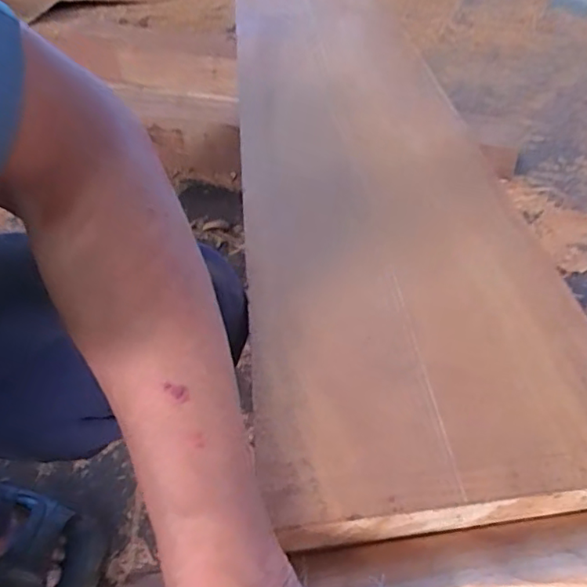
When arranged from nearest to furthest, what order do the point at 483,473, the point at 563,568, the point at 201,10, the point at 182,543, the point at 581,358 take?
the point at 182,543
the point at 563,568
the point at 483,473
the point at 581,358
the point at 201,10

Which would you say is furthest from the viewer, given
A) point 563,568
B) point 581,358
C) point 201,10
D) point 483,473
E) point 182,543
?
point 201,10

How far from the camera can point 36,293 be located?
411mm

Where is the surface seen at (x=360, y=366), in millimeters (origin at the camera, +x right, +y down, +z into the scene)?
(47, 51, 389)

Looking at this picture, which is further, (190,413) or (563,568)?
(563,568)

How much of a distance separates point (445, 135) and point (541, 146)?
774 millimetres

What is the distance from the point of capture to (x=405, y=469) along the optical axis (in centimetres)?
32.8

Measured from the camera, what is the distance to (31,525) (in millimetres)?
626

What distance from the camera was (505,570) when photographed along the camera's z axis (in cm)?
28.8

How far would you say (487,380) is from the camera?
1.242 ft

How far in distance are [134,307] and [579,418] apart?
284 mm

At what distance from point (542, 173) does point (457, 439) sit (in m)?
1.04

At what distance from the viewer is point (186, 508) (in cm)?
23.9

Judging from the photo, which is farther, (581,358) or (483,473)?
(581,358)

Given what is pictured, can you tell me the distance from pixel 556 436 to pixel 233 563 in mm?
219

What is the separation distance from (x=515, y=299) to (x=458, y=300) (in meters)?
0.04

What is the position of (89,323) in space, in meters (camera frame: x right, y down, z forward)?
(-0.092, 0.014, 0.263)

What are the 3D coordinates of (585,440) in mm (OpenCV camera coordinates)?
(184, 93, 340)

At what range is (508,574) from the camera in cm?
28.6

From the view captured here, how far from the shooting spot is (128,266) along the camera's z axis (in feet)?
0.84

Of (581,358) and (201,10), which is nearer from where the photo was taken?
(581,358)

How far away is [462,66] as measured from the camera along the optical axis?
65.26 inches

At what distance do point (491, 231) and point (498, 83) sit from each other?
4.025ft
